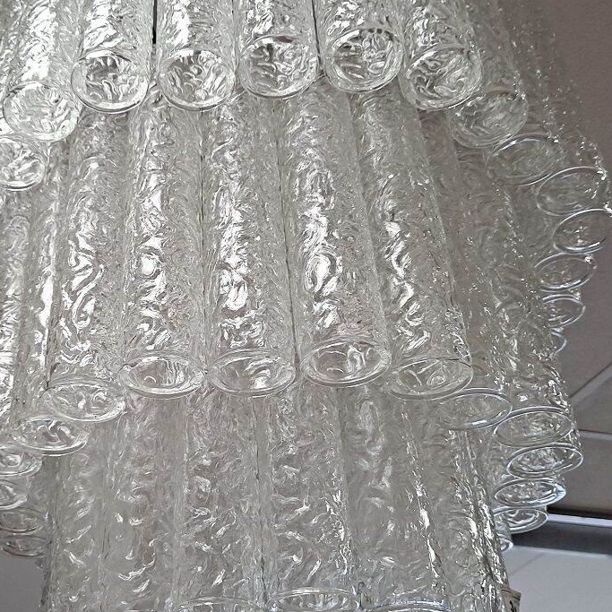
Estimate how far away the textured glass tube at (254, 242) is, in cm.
58.1
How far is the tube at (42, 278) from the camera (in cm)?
65.5
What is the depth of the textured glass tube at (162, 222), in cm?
59.6
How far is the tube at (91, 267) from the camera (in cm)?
61.4
